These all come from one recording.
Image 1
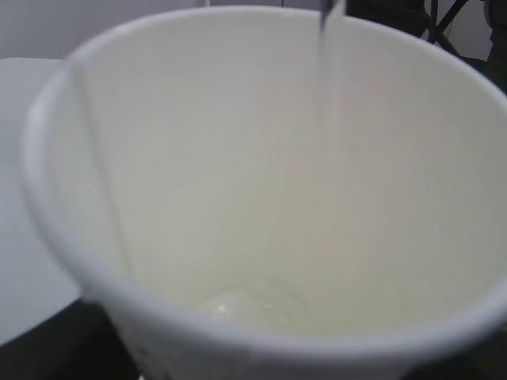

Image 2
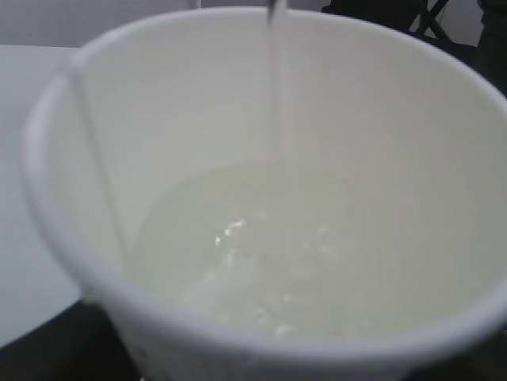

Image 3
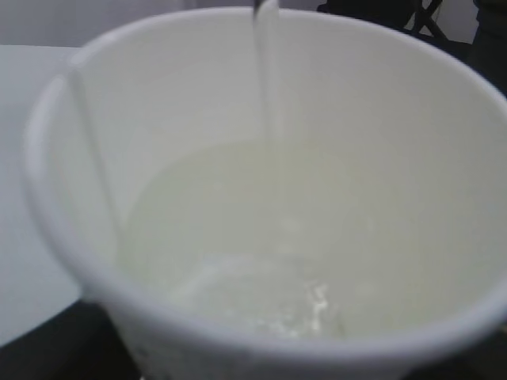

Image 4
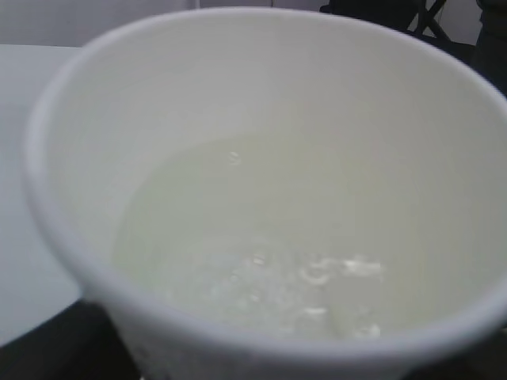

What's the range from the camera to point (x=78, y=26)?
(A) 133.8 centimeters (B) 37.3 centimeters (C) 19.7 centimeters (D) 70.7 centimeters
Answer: D
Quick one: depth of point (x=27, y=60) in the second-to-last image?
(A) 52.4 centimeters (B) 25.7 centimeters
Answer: A
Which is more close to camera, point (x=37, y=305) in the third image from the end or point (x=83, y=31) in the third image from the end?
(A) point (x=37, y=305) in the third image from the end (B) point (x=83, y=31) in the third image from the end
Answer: A
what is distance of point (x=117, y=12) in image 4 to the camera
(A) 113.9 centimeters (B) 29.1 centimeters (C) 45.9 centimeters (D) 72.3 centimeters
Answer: D
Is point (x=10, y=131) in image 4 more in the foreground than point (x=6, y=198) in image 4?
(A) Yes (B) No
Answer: B
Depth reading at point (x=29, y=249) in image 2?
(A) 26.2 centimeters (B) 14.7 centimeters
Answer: A
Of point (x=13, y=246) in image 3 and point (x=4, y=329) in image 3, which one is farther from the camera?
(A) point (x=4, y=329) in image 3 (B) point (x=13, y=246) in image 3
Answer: B
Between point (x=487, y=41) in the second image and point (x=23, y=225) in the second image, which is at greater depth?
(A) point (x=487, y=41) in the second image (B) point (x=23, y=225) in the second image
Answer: A
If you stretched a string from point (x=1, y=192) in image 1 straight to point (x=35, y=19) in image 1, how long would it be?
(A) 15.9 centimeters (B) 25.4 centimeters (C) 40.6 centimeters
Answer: C
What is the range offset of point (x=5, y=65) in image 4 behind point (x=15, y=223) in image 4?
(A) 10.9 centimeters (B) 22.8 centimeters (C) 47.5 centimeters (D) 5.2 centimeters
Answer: B
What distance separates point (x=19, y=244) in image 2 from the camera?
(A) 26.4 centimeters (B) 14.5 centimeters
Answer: A
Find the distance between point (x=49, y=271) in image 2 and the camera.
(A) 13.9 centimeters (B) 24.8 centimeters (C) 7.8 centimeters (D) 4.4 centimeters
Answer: B
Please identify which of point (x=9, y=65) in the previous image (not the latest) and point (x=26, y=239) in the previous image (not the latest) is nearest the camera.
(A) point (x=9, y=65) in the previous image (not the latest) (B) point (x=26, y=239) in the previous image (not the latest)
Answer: B
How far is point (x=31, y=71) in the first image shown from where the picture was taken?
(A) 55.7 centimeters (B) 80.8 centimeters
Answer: A
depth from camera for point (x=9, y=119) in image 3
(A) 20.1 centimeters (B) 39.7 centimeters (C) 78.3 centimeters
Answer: B
